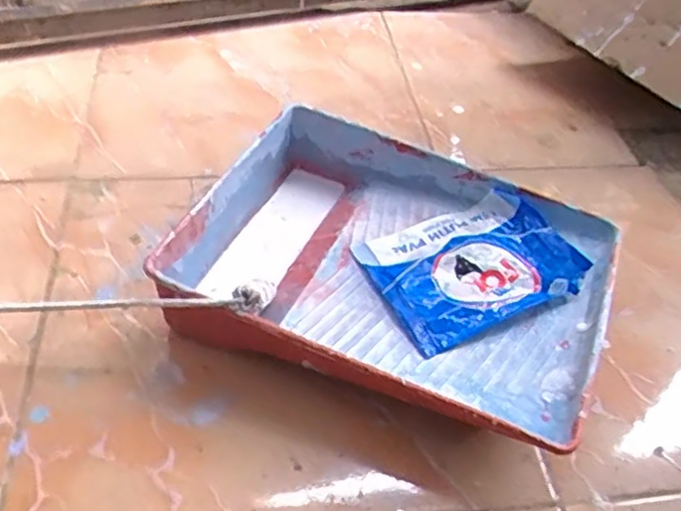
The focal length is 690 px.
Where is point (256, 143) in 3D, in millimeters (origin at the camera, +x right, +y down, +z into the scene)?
(-81, -109, 674)

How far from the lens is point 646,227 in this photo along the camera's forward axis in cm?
75.3

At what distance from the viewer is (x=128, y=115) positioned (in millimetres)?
843

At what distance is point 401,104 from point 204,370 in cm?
48.7

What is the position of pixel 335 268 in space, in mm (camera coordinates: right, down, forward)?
(-5, 13, 653)

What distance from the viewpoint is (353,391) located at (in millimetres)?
562

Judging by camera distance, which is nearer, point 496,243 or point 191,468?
point 191,468

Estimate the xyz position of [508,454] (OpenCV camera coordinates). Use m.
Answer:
(0.131, 0.156, 0.535)

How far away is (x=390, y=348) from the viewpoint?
58.6 centimetres

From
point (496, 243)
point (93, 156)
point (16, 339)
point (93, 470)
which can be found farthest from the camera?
point (93, 156)

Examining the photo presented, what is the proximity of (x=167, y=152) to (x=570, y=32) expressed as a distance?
0.568 meters

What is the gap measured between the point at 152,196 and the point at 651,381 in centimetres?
52.2

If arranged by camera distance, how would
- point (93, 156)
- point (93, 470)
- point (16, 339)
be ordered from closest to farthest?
1. point (93, 470)
2. point (16, 339)
3. point (93, 156)

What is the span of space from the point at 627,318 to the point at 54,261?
1.790ft

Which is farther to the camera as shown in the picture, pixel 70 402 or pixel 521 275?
pixel 521 275

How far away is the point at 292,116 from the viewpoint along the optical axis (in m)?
0.735

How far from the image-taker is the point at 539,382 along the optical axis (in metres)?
0.545

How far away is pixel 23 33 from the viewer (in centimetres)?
91.0

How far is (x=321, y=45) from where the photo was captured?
1.004 meters

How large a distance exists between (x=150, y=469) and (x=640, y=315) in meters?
0.458

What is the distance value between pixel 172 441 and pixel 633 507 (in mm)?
356

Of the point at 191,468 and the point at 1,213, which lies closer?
the point at 191,468

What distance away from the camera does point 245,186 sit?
2.266 ft
